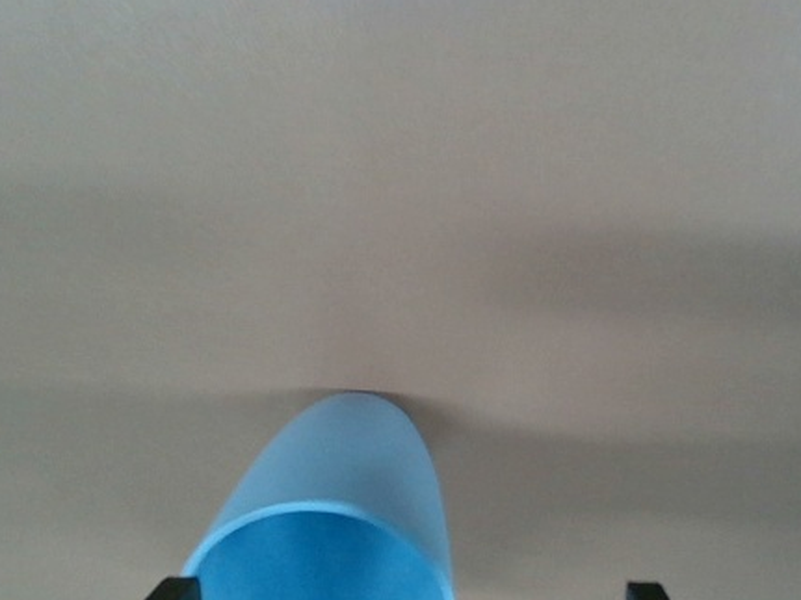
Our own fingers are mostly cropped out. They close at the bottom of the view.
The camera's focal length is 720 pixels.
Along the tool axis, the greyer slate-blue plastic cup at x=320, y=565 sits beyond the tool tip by 4.0 in.
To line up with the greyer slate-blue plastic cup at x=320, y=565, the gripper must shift left.
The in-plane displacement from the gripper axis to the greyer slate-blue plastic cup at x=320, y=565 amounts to 1.7 in to the left and 1.5 in down.
